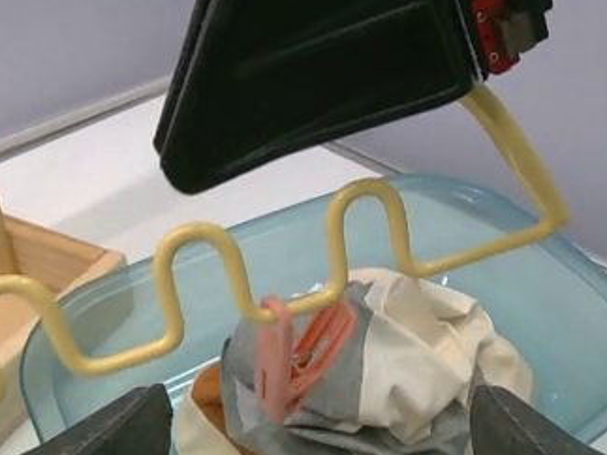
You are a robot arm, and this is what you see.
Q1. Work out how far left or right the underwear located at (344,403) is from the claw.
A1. 0.4 cm to the right

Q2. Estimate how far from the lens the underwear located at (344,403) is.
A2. Roughly 38.2 cm

